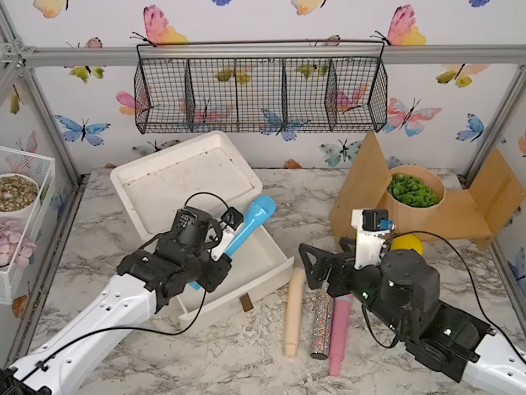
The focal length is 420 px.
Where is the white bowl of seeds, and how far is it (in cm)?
(4, 194), 73.5 cm
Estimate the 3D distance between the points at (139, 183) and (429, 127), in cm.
78.9
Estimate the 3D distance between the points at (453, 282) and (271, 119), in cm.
62.0
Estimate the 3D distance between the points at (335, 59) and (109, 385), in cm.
85.9
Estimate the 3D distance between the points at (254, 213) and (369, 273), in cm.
27.7
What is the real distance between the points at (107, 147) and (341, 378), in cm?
86.4
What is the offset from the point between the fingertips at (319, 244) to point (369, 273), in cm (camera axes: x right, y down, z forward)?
6.0, 3.8, -9.9
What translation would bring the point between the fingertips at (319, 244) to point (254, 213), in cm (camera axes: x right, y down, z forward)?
-11.2, -5.5, 9.7
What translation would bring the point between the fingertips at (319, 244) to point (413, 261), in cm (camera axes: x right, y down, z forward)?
9.4, 1.1, -18.4
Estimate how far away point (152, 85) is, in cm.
98.6
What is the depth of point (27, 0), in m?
0.87
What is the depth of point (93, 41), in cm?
95.5
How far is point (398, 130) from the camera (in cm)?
115.9
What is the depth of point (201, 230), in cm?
64.0
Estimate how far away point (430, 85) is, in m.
1.04
